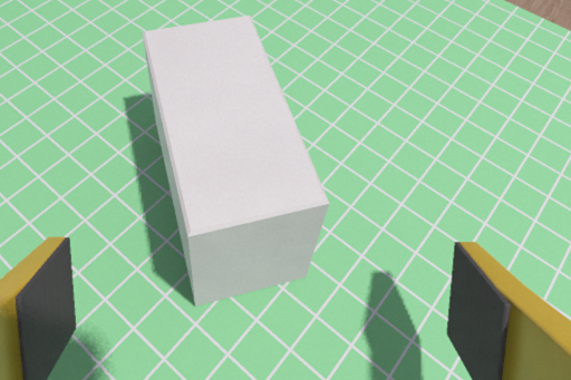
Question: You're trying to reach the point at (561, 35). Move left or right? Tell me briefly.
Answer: I'd say right.

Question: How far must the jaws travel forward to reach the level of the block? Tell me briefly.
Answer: I'd say 0.6 centimeters.

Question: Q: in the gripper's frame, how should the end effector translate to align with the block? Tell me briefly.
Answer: Approximately 0.6 centimeters left and 2.8 centimeters up.

